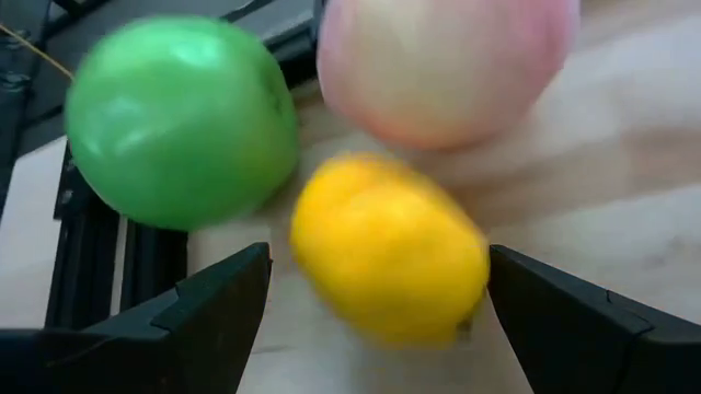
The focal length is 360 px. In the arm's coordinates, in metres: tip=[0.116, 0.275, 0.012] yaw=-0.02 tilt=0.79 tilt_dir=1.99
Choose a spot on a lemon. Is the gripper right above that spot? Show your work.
Lemon: at (390, 252)
Where the gripper would land: (385, 261)
Error right in the picture ≈ 0.010 m
Error up in the picture ≈ -0.003 m
Picture right, in the arm's axes = (cos(yaw), sin(yaw)) = (cos(-0.02), sin(-0.02)) = (1.000, -0.020)
Picture up, in the arm's axes = (-sin(yaw), cos(yaw)) = (0.020, 1.000)
Move = error right · picture right + error up · picture up = 0.010 · (1.000, -0.020) + (-0.003) · (0.020, 1.000) = (0.010, -0.003) m
New position = tip + move = (0.116, 0.275) + (0.010, -0.003) = (0.126, 0.272) m
Length of the move = √(0.010² + (-0.003)²) = 0.010 m
Lined up (within 0.02 m)? 0.010 < 0.02, so yes
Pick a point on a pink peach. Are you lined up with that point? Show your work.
Pink peach: at (449, 66)
Where the gripper would land: (385, 261)
Error right in the picture ≈ 0.028 m
Error up in the picture ≈ 0.044 m
Picture right, in the arm's axes = (cos(yaw), sin(yaw)) = (cos(-0.02), sin(-0.02)) = (1.000, -0.020)
Picture up, in the arm's axes = (-sin(yaw), cos(yaw)) = (0.020, 1.000)
Move = error right · picture right + error up · picture up = 0.028 · (1.000, -0.020) + 0.044 · (0.020, 1.000) = (0.029, 0.043) m
New position = tip + move = (0.116, 0.275) + (0.029, 0.043) = (0.145, 0.318) m
Length of the move = √(0.029² + 0.043²) = 0.052 m
Lined up (within 0.02 m)? 0.052 ≥ 0.02, so no
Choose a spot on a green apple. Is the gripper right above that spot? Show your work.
Green apple: at (180, 120)
Where the gripper would land: (385, 261)
Error right in the picture ≈ -0.053 m
Error up in the picture ≈ 0.042 m
Picture right, in the arm's axes = (cos(yaw), sin(yaw)) = (cos(-0.02), sin(-0.02)) = (1.000, -0.020)
Picture up, in the arm's axes = (-sin(yaw), cos(yaw)) = (0.020, 1.000)
Move = error right · picture right + error up · picture up = -0.053 · (1.000, -0.020) + 0.042 · (0.020, 1.000) = (-0.052, 0.043) m
New position = tip + move = (0.116, 0.275) + (-0.052, 0.043) = (0.064, 0.318) m
Length of the move = √((-0.052)² + 0.043²) = 0.067 m
Lined up (within 0.02 m)? 0.067 ≥ 0.02, so no
